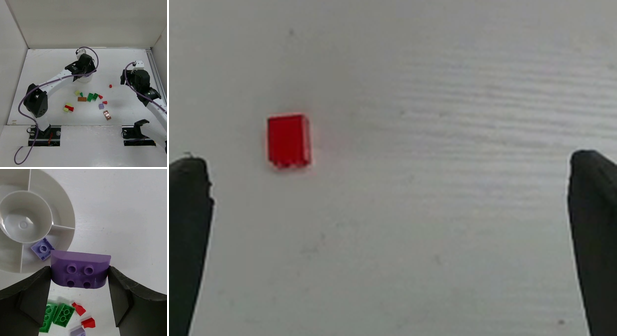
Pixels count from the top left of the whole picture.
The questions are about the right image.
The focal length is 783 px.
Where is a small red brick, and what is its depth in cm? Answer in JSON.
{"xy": [288, 140], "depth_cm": 33.6}
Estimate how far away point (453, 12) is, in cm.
36.0
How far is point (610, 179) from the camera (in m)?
0.125
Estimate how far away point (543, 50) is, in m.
0.353
